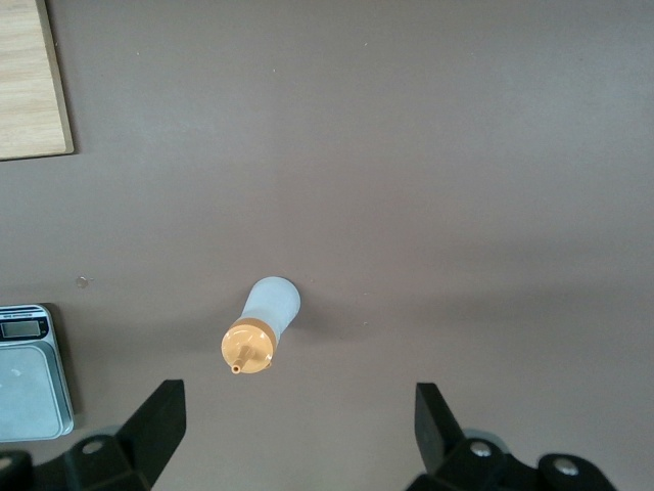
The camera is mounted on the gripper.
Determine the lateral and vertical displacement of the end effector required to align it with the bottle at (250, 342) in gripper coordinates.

left by 6.5 cm, down by 6.1 cm

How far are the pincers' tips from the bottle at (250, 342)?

24.1 cm

